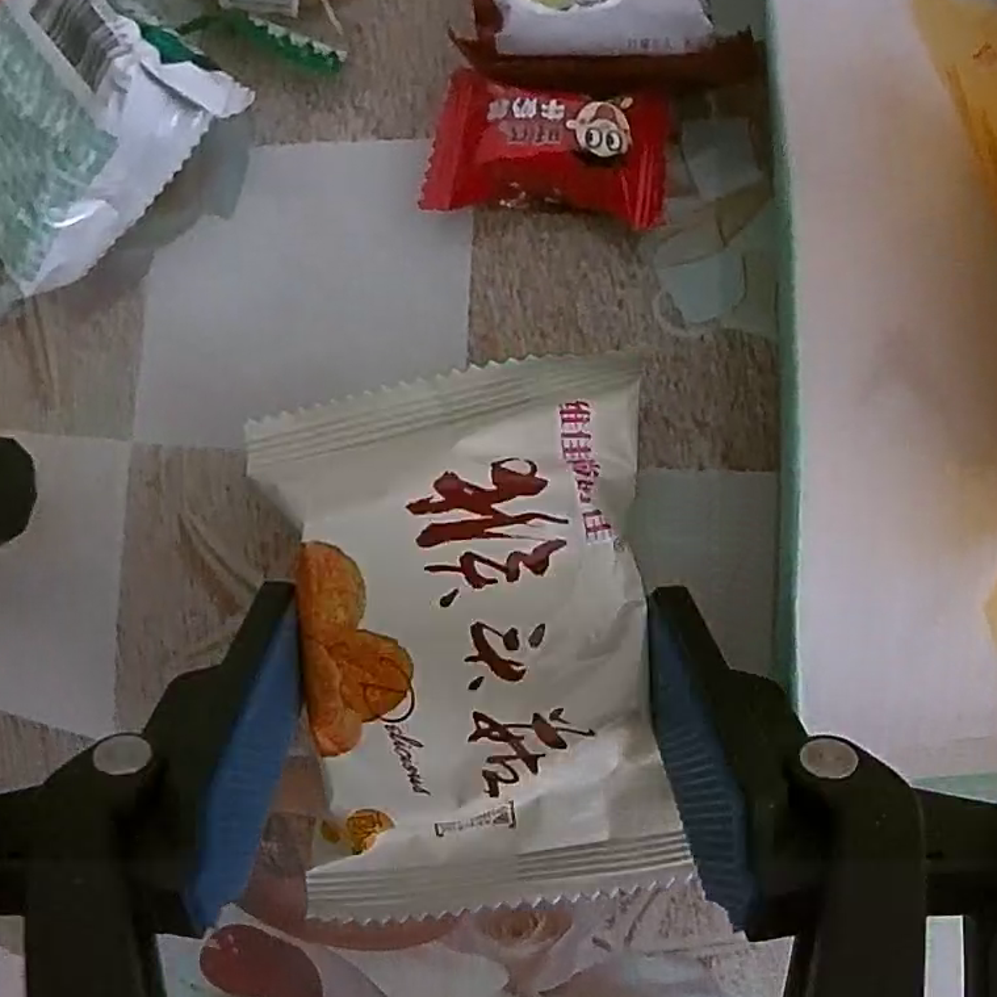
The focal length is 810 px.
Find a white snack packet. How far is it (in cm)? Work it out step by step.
Pixel: (468, 579)
Edges: (303, 660), (645, 615)
Apparent size = √((645 - 303)² + (660 - 615)²) = 345 px
True size ≈ 4.9 cm
Depth = focal length × true size / apparent size = 810 × 4.9 / 345 = 11.5 cm
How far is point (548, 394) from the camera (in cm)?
12.1
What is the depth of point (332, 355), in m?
0.146
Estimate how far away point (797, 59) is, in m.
0.139
